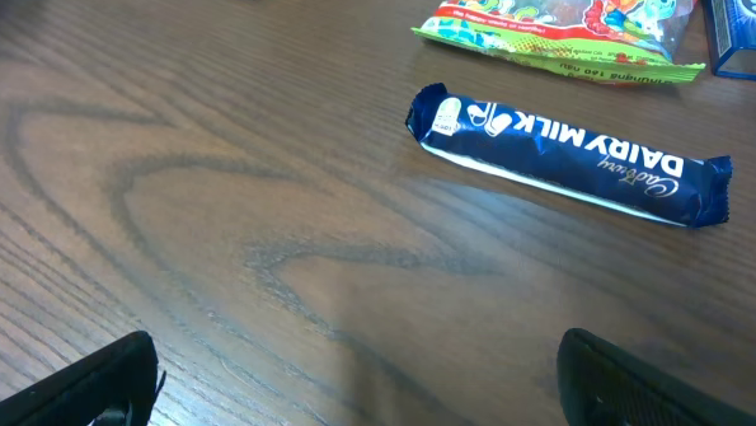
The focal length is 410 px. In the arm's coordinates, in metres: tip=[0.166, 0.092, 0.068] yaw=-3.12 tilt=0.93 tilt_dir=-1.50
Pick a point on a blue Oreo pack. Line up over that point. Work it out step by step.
Blue Oreo pack: at (737, 42)
Going straight down, the gripper lands at: (364, 396)
Offset right in the picture ≈ 0.200 m
Offset up in the picture ≈ 0.170 m
Picture right, in the arm's axes = (cos(yaw), sin(yaw)) = (cos(-3.12), sin(-3.12)) = (-1.000, -0.022)
Picture up, in the arm's axes = (-sin(yaw), cos(yaw)) = (0.022, -1.000)
Move = offset right × picture right + offset up × picture up = 0.200 × (-1.000, -0.022) + 0.170 × (0.022, -1.000) = (-0.196, -0.174) m
New position = tip + move = (0.166, 0.092) + (-0.196, -0.174) = (-0.030, -0.082) m
Length of the move = √((-0.196)² + (-0.174)²) = 0.262 m
Lined up before the move (within 0.02 m)? 0.262 ≥ 0.02, so no
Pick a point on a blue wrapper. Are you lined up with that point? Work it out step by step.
Blue wrapper: at (606, 171)
Going straight down, the gripper lands at: (364, 396)
Offset right in the picture ≈ 0.109 m
Offset up in the picture ≈ 0.090 m
Picture right, in the arm's axes = (cos(yaw), sin(yaw)) = (cos(-3.12), sin(-3.12)) = (-1.000, -0.022)
Picture up, in the arm's axes = (-sin(yaw), cos(yaw)) = (0.022, -1.000)
Move = offset right × picture right + offset up × picture up = 0.109 × (-1.000, -0.022) + 0.090 × (0.022, -1.000) = (-0.107, -0.092) m
New position = tip + move = (0.166, 0.092) + (-0.107, -0.092) = (0.059, 0.000) m
Length of the move = √((-0.107)² + (-0.092)²) = 0.141 m
Lined up (within 0.02 m)? 0.141 ≥ 0.02, so no
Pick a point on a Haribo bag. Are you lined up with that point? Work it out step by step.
Haribo bag: at (592, 32)
Going straight down, the gripper lands at: (364, 396)
Offset right in the picture ≈ 0.126 m
Offset up in the picture ≈ 0.176 m
Picture right, in the arm's axes = (cos(yaw), sin(yaw)) = (cos(-3.12), sin(-3.12)) = (-1.000, -0.022)
Picture up, in the arm's axes = (-sin(yaw), cos(yaw)) = (0.022, -1.000)
Move = offset right × picture right + offset up × picture up = 0.126 × (-1.000, -0.022) + 0.176 × (0.022, -1.000) = (-0.122, -0.179) m
New position = tip + move = (0.166, 0.092) + (-0.122, -0.179) = (0.044, -0.087) m
Length of the move = √((-0.122)² + (-0.179)²) = 0.217 m
Lined up (within 0.02 m)? 0.217 ≥ 0.02, so no
